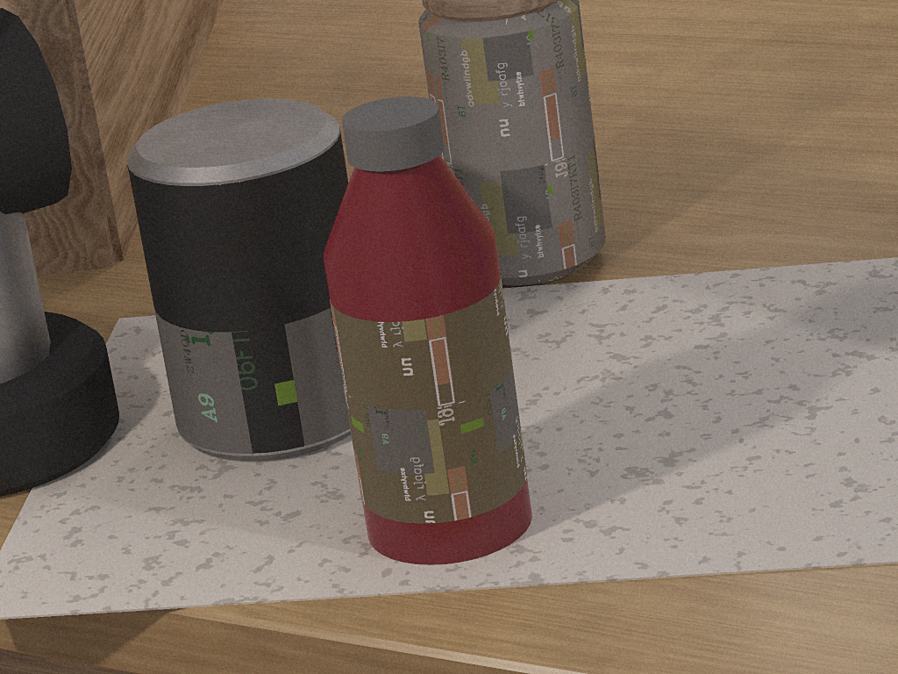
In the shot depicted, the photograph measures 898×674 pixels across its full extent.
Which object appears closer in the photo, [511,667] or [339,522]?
[511,667]

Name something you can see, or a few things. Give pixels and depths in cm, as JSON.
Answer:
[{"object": "can", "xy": [245, 273], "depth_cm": 93.5}]

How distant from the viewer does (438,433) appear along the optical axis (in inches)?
34.00

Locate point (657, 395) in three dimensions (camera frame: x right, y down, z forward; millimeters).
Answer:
(73, 20, 976)

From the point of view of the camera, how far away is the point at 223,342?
3.107 ft

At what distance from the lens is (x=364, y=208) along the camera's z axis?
2.781ft

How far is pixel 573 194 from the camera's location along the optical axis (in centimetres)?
106.7

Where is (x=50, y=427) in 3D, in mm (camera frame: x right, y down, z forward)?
(-139, 32, 965)

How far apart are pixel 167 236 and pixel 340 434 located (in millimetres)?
94

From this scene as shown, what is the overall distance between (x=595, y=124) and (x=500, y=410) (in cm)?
38.9

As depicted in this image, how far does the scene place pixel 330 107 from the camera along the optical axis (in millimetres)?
1309

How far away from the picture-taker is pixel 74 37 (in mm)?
1123

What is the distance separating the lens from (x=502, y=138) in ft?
3.446

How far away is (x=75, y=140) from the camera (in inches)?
44.67

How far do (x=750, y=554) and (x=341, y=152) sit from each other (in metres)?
0.205

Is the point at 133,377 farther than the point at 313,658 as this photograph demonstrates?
Yes

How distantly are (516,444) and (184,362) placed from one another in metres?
0.138
